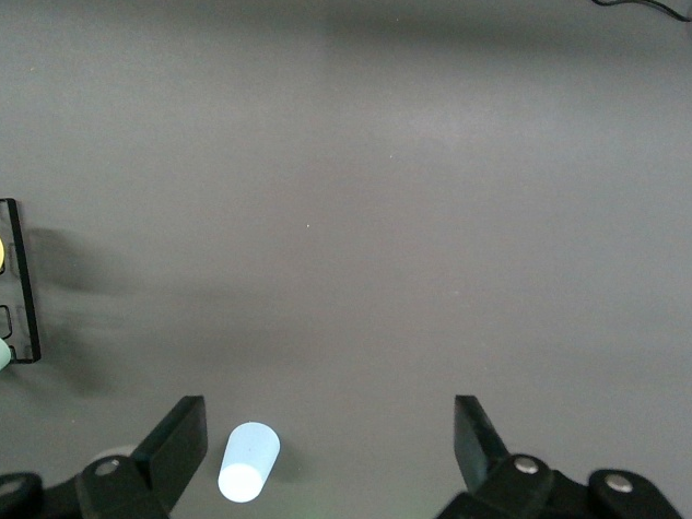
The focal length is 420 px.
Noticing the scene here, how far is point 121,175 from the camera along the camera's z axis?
0.550 meters

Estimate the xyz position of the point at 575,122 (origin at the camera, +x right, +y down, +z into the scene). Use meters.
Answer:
(0.296, -0.176, 0.539)

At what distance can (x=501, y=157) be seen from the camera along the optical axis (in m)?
0.548

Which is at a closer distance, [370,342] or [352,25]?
[352,25]

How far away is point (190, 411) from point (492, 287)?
1.681 ft

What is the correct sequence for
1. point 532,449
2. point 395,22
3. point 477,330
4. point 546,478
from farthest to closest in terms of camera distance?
point 532,449, point 477,330, point 395,22, point 546,478

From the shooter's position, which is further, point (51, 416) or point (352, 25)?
point (51, 416)

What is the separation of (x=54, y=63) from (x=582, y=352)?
0.801 metres

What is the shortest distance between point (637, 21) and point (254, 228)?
0.547 meters

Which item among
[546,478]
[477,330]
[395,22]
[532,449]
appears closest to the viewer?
[546,478]

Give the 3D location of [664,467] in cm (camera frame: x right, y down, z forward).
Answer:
(49.1, 32.0, 64.1)

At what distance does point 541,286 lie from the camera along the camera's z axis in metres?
0.583

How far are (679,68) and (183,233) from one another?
67.1 cm

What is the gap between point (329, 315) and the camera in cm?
59.0

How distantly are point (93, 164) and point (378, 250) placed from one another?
1.275 feet

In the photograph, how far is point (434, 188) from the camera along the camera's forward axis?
555 millimetres

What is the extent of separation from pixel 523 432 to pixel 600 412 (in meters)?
0.119

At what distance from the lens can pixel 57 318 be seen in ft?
1.931

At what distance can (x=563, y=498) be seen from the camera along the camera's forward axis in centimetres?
9.8

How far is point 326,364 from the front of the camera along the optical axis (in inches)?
23.79

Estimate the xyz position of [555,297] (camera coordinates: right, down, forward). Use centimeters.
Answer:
(29.4, 5.3, 58.6)

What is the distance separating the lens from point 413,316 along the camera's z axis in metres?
0.591

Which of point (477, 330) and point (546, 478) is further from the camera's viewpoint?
point (477, 330)
